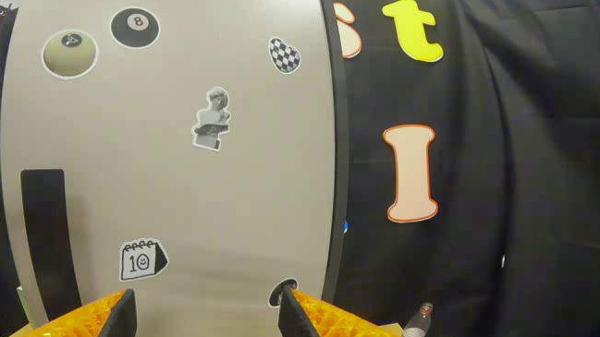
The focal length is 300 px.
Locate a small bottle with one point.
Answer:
(419, 321)

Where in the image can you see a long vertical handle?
[49,243]

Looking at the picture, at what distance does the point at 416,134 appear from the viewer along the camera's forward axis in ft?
2.62

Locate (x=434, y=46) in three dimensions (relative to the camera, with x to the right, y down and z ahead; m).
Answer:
(0.444, -0.419, 0.806)

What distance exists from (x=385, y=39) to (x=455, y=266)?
0.78 metres

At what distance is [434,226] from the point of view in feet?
2.63

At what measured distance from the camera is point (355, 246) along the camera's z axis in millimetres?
781

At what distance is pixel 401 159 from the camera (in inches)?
31.31

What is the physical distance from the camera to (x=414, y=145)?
799 mm

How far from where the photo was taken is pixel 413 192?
798mm

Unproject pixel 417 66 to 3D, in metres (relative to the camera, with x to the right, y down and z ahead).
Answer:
(0.364, -0.332, 0.803)

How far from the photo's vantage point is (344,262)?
77.7 cm

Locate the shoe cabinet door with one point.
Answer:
(169,183)

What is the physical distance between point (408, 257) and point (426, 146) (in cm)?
35.0

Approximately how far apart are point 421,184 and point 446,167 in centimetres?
10.0

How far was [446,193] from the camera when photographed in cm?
80.4

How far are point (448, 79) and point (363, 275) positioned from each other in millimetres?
688
